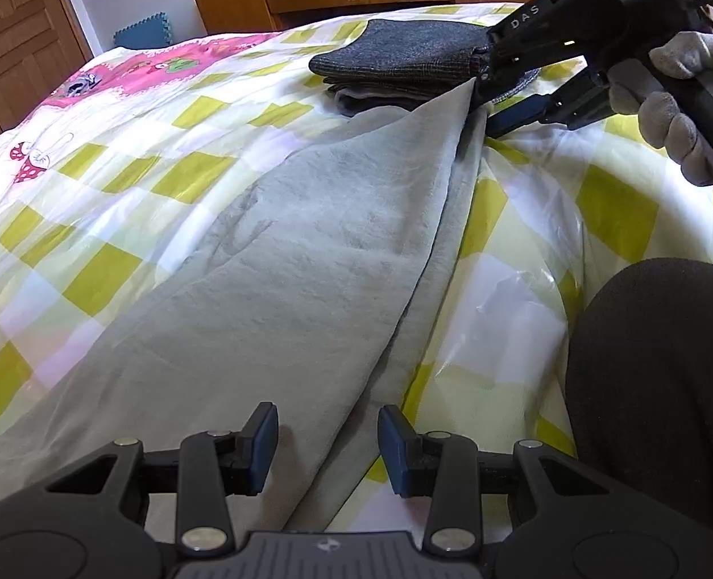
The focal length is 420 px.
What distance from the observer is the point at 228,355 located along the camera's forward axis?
18.2 cm

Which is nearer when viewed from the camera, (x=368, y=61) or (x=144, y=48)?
(x=368, y=61)

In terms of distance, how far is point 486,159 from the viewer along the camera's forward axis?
24.2cm

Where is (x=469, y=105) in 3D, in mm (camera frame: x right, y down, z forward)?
(78, -125, 261)

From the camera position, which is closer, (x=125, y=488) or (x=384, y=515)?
(x=125, y=488)

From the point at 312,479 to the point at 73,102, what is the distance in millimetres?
981

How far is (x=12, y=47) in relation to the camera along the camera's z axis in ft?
5.324

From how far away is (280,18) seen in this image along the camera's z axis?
3.986ft

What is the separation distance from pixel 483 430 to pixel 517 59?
0.706ft

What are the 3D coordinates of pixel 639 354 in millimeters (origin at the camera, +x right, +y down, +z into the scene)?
(120, 25, 149)

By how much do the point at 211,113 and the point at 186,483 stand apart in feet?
1.448

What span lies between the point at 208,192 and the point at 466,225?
19.4 centimetres

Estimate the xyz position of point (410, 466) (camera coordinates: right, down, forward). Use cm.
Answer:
(1.3, 4.2, 9.4)

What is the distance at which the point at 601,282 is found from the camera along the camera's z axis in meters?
0.204

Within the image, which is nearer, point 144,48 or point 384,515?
point 384,515

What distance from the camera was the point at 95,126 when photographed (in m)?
0.521

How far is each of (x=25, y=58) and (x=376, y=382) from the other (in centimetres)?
300.8

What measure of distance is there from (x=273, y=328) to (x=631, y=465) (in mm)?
165

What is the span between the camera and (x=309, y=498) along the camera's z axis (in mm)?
136

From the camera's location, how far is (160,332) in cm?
19.8

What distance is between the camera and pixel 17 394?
195mm

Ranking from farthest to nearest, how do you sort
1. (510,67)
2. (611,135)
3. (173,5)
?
1. (173,5)
2. (611,135)
3. (510,67)

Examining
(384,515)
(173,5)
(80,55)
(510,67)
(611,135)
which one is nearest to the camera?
(384,515)
